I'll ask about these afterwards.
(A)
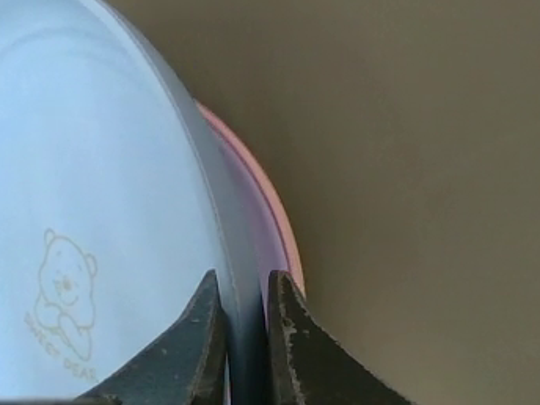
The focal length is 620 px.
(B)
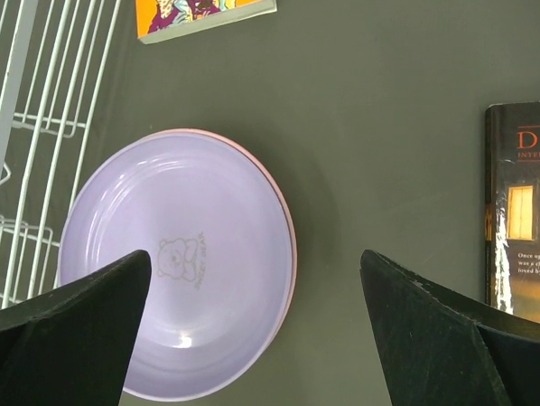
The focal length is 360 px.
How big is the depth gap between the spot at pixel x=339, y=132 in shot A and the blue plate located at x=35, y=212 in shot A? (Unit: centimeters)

The gap is 5.6 cm.

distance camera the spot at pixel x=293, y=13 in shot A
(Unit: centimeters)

The depth is 26.9 cm.

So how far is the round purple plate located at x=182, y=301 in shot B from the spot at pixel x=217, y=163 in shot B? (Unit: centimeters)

About 11.6 cm, straight-line.

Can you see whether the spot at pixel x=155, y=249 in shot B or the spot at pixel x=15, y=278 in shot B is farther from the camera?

The spot at pixel x=15, y=278 in shot B.

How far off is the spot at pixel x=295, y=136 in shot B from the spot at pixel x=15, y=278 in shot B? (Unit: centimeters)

Around 31.2 cm.

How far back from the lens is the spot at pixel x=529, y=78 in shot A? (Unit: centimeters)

About 24.2 cm.

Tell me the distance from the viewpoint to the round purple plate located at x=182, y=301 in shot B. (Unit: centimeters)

That's 28.7 cm.

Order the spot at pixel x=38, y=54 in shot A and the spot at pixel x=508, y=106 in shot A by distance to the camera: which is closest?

The spot at pixel x=38, y=54 in shot A, it seems.

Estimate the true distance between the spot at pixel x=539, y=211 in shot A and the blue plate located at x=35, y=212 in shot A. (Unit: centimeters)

Around 18.7 cm.

